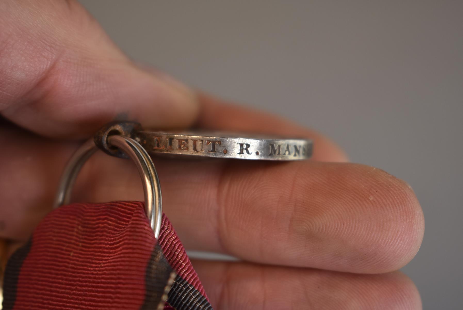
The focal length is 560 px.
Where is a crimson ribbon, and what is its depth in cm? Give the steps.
Location: (103, 262)
Opposite edges: (8, 261), (192, 266)
Size in pixels = √((192 − 8)² + (266 − 261)²) = 184 px
Actual size ≈ 3.0 cm
Distance = focal length × actual size / size in pixels = 560 × 3.0 / 184 = 9.1 cm
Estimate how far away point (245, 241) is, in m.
0.107
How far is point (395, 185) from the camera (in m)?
0.096
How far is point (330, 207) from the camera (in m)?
0.098
